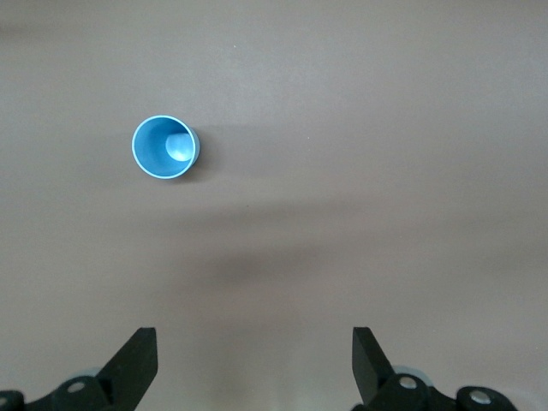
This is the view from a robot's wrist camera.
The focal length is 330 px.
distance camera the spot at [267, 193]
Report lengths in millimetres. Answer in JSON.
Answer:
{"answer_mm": 545}
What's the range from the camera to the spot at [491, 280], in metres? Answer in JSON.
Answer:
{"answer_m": 0.611}
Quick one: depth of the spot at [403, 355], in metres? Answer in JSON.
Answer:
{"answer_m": 0.632}
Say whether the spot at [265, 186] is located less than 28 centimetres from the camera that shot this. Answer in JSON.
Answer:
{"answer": false}
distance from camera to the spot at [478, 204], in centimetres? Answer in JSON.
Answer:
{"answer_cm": 57.5}
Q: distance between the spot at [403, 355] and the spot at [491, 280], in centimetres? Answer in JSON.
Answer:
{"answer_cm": 21.7}
